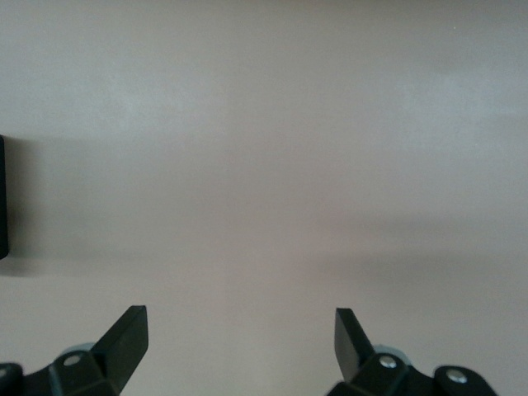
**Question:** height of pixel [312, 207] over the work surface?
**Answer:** 0 millimeters.

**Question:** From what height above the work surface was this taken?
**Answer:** 552 millimeters.

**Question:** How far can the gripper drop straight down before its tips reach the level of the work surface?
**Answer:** 401 millimeters.

